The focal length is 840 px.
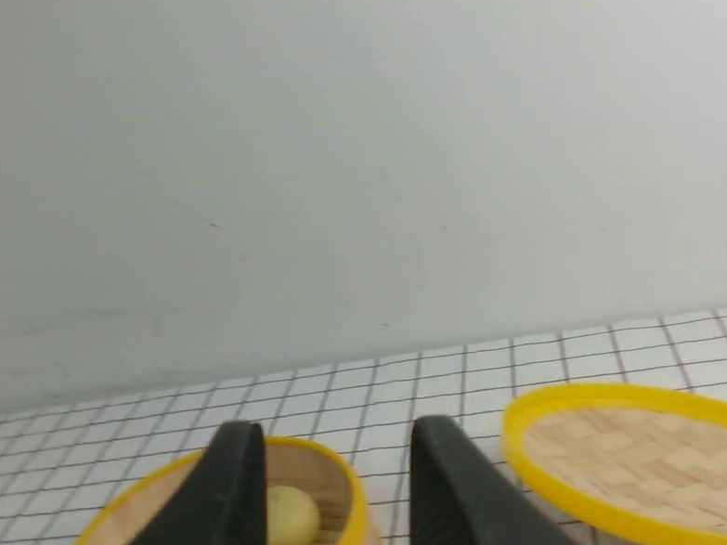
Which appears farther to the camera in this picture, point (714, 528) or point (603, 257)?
point (603, 257)

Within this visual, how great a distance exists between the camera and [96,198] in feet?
2.941

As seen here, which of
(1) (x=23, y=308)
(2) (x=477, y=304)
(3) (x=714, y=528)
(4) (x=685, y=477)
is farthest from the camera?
(1) (x=23, y=308)

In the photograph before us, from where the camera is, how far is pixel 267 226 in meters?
0.878

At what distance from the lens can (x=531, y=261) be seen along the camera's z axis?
0.851 meters

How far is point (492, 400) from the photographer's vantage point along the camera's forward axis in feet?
2.553

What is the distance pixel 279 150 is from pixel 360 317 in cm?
20.0

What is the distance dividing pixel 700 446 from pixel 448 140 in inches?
13.83

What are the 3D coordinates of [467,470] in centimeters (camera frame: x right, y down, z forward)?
(1.2, 2.3, 10.0)

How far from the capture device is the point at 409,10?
0.768 m

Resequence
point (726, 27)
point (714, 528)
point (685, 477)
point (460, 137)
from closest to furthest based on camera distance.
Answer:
1. point (714, 528)
2. point (685, 477)
3. point (726, 27)
4. point (460, 137)

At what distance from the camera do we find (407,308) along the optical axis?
895mm

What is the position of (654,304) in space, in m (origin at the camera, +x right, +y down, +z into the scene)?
(0.281, 0.031, 0.846)

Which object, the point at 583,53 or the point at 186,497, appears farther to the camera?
the point at 583,53

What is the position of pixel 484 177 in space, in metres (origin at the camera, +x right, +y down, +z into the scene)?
(0.116, -0.091, 0.821)

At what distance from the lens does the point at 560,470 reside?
570mm

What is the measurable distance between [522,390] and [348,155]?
0.279 m

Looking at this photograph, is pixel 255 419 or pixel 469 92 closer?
pixel 469 92

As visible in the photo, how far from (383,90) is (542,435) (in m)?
0.362

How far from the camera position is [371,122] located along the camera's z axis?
0.815 m

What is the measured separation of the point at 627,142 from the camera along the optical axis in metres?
0.787

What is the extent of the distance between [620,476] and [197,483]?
0.534 metres

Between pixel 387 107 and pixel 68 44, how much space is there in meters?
0.330
